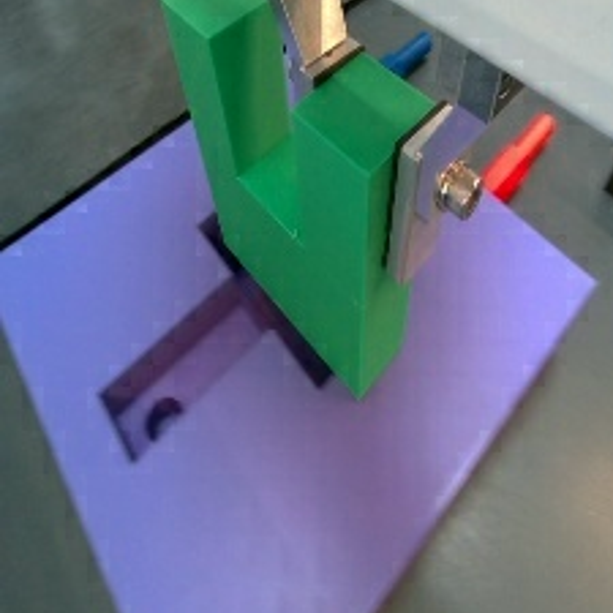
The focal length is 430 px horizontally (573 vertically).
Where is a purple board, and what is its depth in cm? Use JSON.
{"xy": [281, 508], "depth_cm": 17.0}
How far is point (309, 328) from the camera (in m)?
0.188
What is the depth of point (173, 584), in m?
0.159
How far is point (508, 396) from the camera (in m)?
0.188
